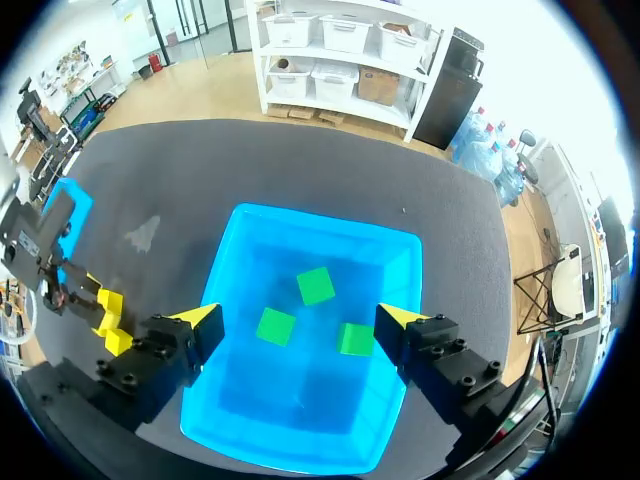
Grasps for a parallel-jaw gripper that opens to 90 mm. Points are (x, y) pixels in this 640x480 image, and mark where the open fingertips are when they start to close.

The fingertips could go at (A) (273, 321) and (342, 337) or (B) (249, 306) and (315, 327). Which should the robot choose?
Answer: B

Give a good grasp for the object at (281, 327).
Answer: [[255, 316], [303, 334]]

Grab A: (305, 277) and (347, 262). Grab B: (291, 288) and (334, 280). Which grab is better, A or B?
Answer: B

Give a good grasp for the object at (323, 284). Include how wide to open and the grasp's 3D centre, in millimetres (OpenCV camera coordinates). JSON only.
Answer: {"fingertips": [[290, 296], [338, 281]], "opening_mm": 51, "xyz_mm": [8, 56, 207]}

